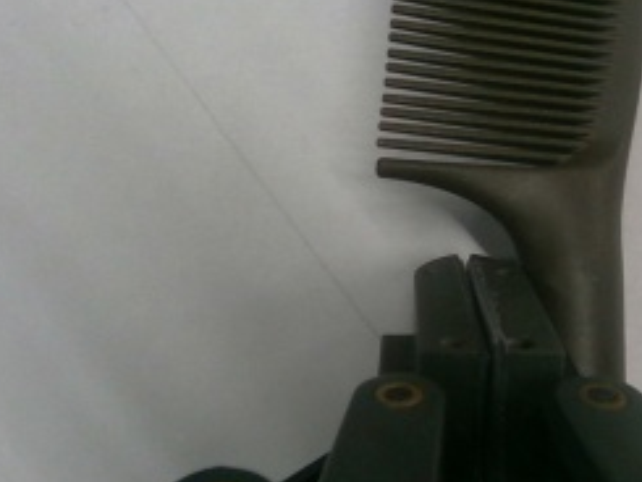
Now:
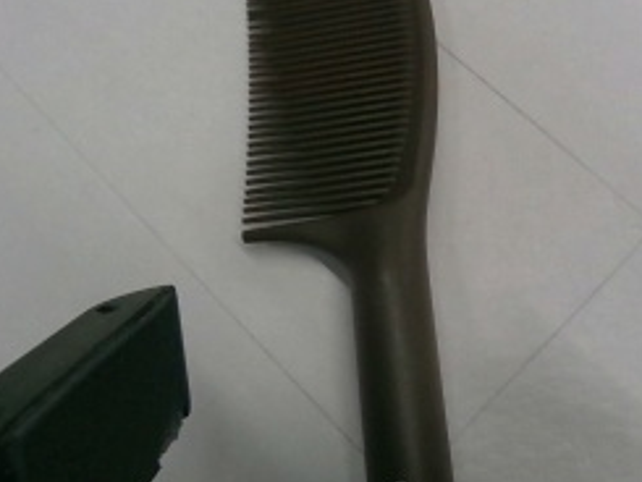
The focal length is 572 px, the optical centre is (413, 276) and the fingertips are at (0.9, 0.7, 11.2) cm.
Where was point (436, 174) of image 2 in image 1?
[635, 133]
